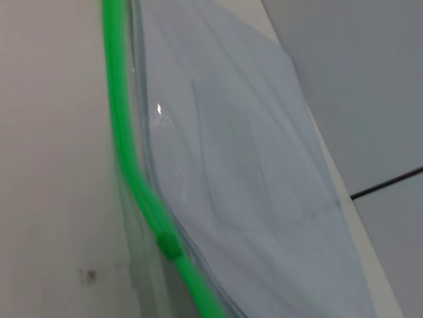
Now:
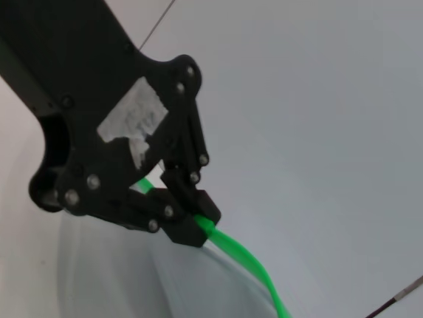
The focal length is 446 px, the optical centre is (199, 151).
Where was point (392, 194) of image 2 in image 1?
out of view
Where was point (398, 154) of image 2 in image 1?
out of view
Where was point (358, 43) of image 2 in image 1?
out of view
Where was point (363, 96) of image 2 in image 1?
out of view
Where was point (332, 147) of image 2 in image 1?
out of view
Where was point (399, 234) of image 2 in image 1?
out of view
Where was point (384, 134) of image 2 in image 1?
out of view
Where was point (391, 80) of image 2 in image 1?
out of view
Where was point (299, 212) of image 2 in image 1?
[400, 33]
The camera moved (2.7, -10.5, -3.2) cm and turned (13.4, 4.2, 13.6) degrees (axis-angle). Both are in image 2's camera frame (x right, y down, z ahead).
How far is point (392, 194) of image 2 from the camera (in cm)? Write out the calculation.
Match in image 1: out of view, so can't triangulate
Estimated depth ≈ 40.0 cm
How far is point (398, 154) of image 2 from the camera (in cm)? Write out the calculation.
Match in image 1: out of view, so can't triangulate
Estimated depth ≈ 40.2 cm
